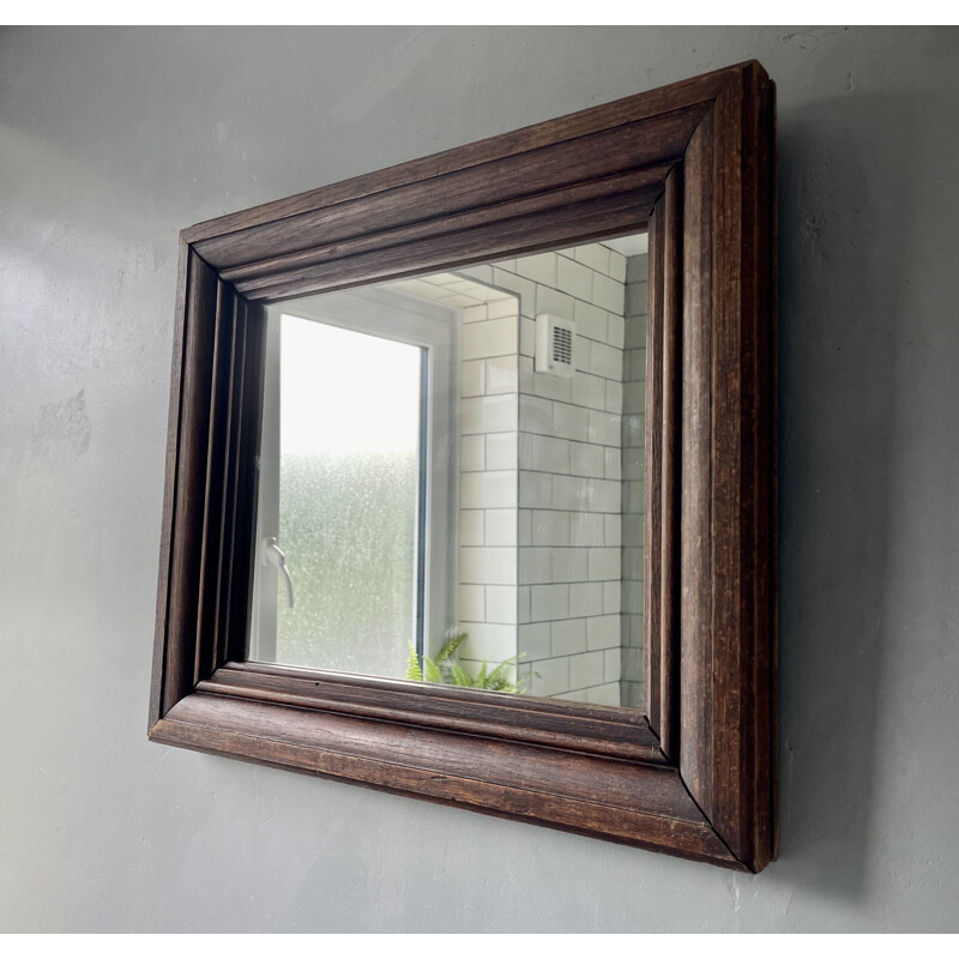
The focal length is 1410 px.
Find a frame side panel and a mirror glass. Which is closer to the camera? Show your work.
Frame side panel: pixel (694, 472), depth: about 91.6 cm
Mirror glass: pixel (460, 476), depth: about 106.5 cm
Comparison: 91.6 < 106.5
Closer to the camera: frame side panel
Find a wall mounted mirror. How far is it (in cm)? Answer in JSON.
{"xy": [492, 476], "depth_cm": 104.3}
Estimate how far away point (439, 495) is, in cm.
107.9
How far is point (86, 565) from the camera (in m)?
1.32
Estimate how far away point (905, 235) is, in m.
0.89
